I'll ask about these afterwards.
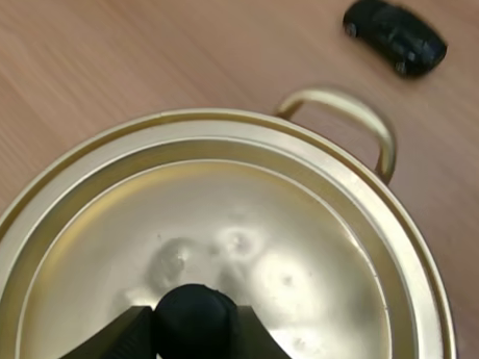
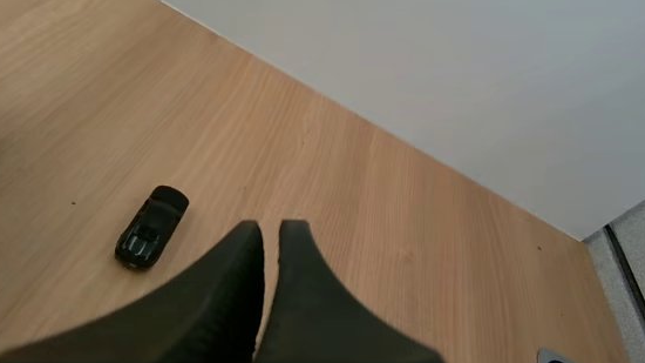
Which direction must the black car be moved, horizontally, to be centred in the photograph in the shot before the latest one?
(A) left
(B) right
(A)
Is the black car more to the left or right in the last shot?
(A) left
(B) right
(A)
